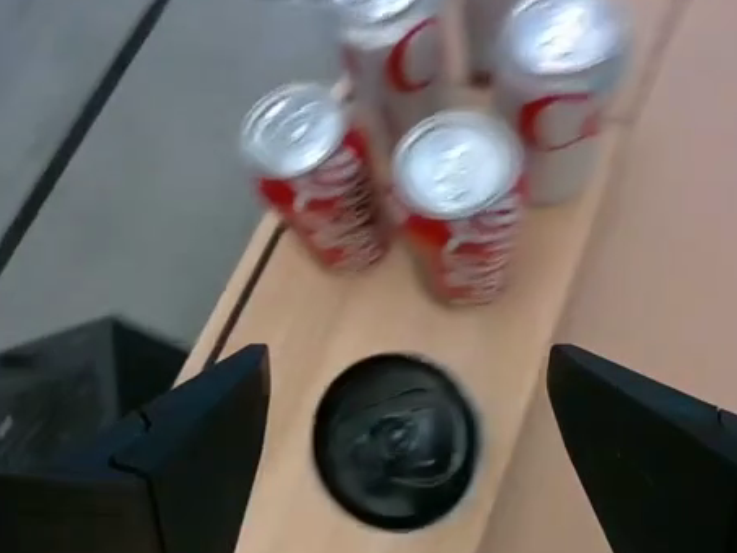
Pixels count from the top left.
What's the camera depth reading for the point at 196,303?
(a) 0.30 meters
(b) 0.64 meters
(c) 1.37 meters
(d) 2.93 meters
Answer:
(c)
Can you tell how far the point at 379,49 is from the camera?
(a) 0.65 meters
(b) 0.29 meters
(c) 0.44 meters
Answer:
(b)
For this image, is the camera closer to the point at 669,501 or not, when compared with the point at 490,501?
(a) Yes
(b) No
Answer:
(a)
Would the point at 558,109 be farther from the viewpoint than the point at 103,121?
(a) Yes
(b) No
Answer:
(b)
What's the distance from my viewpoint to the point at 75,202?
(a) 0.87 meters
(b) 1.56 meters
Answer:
(b)
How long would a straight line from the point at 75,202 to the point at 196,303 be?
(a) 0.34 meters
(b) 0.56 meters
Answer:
(b)
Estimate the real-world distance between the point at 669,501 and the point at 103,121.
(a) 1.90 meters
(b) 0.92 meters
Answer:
(a)
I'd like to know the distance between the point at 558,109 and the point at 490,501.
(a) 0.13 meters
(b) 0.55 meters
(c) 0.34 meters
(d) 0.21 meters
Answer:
(d)
